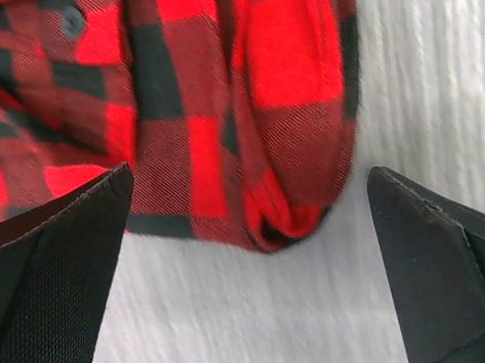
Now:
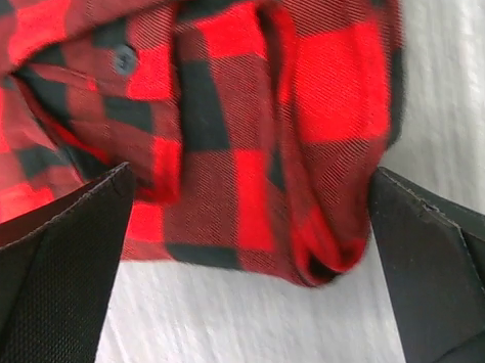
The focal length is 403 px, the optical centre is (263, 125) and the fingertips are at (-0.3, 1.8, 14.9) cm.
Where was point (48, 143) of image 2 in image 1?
out of view
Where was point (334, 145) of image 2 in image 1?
[289, 110]
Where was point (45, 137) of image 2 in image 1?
out of view
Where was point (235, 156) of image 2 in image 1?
[188, 122]
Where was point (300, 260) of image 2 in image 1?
[253, 225]
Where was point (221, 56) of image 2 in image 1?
[172, 20]
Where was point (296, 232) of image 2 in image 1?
[250, 198]
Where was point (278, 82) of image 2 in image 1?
[232, 47]
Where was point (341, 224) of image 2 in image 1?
[295, 188]
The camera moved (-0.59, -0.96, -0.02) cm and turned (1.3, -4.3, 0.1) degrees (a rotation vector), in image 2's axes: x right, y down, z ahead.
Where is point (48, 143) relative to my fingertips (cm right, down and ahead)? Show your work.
In image 1: out of view, so can't triangulate
Depth by eye ≈ 17.6 cm
Right of the camera = (x - centre x) * depth / focal length = (48 - 263) * 17.6 / 403 = -9.4 cm
Down from the camera = (y - centre y) * depth / focal length = (143 - 125) * 17.6 / 403 = 0.8 cm
Offset = (right, down, depth) - fingertips = (-9.4, 0.8, 17.6) - (-0.3, 1.8, 14.9) = (-9.1, -1.0, 2.7) cm
If I closed now, would that point be between the fingertips? no
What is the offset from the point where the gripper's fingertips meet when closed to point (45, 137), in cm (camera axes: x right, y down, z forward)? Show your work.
In image 1: out of view, so can't triangulate
Depth by eye ≈ 17.5 cm
Right of the camera = (x - centre x) * depth / focal length = (45 - 263) * 17.5 / 403 = -9.5 cm
Down from the camera = (y - centre y) * depth / focal length = (137 - 125) * 17.5 / 403 = 0.5 cm
Offset = (right, down, depth) - fingertips = (-9.5, 0.5, 17.5) - (-0.3, 1.8, 14.9) = (-9.2, -1.3, 2.6) cm
If I closed now, would that point be between the fingertips? no
